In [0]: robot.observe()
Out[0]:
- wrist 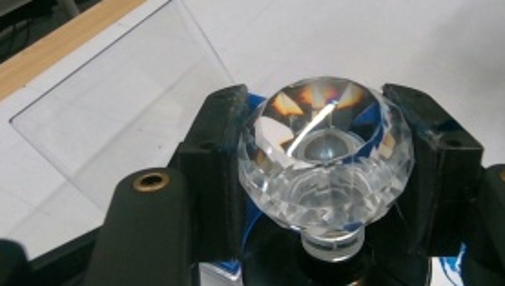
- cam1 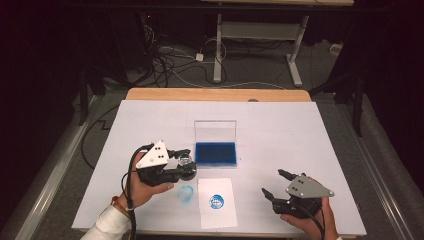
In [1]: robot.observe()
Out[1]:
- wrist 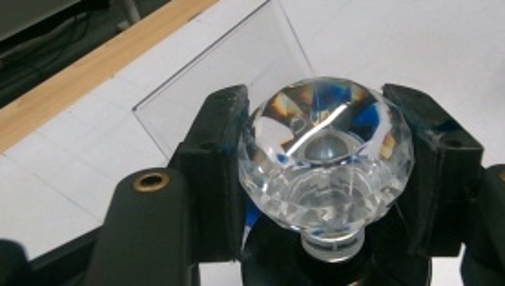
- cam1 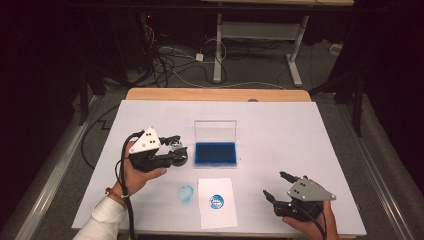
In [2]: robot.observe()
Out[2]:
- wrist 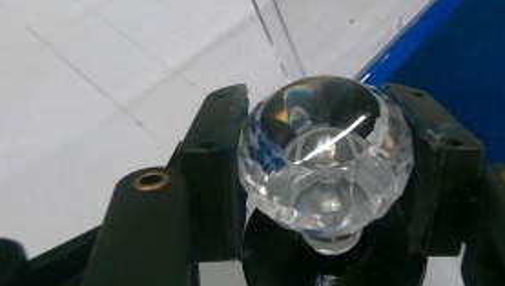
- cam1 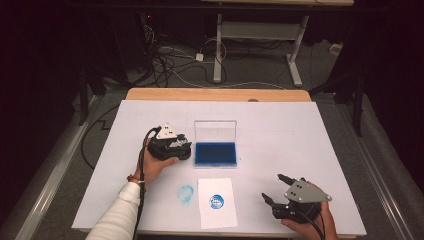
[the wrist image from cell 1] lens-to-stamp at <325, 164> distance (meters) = 0.081
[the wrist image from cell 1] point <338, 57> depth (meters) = 0.377
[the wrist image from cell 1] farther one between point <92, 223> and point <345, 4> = point <345, 4>
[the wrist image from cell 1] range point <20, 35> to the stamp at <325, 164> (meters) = 2.083
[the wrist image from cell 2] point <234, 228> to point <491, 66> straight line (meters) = 0.133
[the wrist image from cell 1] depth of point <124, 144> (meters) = 0.346
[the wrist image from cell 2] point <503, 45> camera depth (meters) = 0.160
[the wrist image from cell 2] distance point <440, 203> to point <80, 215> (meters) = 0.131
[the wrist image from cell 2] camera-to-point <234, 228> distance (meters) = 0.087
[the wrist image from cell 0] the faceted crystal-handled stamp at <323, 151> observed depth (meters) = 0.084
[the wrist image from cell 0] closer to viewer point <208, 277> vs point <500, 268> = point <500, 268>
